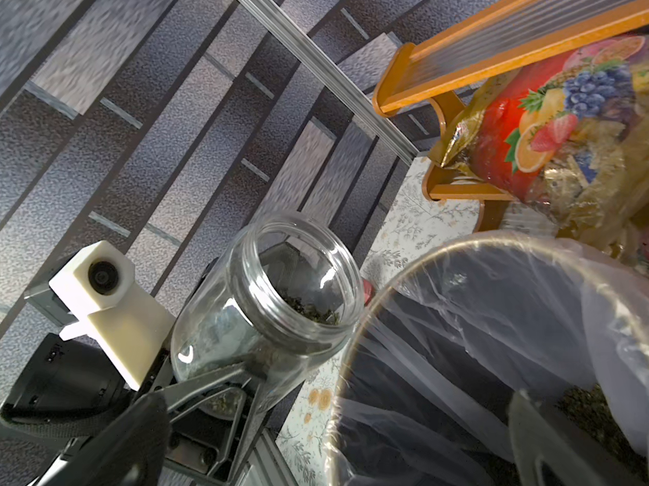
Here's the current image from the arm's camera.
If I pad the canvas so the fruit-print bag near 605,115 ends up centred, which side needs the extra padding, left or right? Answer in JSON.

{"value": "right"}

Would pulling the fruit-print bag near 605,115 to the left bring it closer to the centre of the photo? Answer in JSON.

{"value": "yes"}

